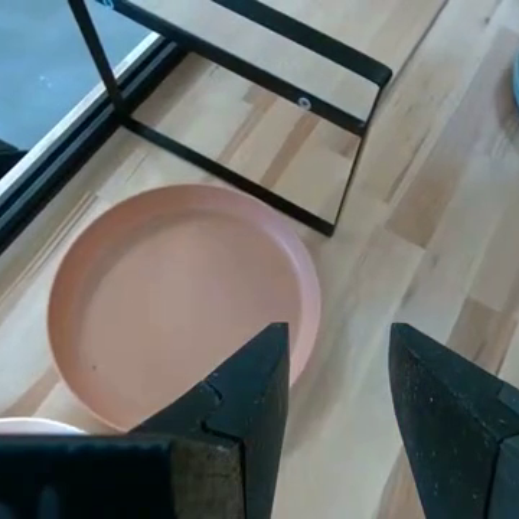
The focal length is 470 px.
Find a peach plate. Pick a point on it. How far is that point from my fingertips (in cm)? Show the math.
Where the fingertips would meet: at (346, 345), depth ~ 11.0 cm
Peach plate: at (178, 302), depth ~ 34.2 cm
Forward = object depth - fingertip depth = 34.2 - 11.0 = 23.2 cm
Right of the fingertips ~ -10.2 cm
Down from the fingertips ~ 0.9 cm
Distance = sqrt(forward**2 + right**2 + down**2) = sqrt(23.2**2 + (-10.2)**2 + 0.9**2) = 25.4 cm
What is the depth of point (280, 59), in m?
0.249
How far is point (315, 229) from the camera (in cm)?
37.6
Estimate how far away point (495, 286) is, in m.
0.373
